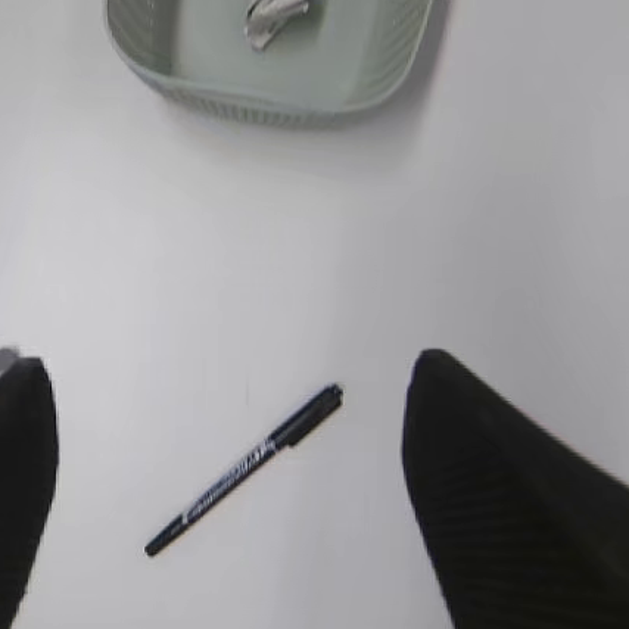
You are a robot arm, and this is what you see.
| measured fingertip distance to the black pen near column 287, row 435 | 28.8 cm |
